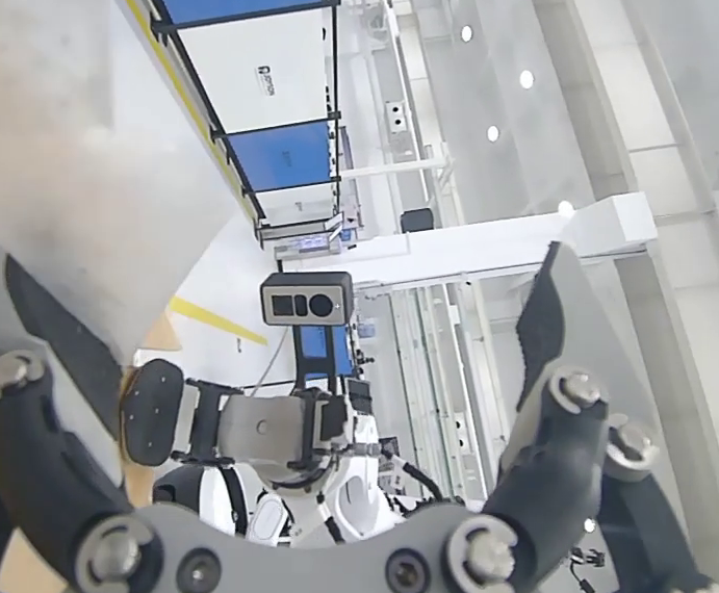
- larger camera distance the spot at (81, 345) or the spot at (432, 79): The spot at (432, 79).
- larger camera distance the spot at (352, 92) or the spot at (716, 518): The spot at (352, 92).
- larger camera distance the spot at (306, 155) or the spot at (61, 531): The spot at (306, 155).
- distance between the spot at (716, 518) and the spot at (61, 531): 6.45 meters.
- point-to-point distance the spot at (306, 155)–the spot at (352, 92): 2.32 meters.
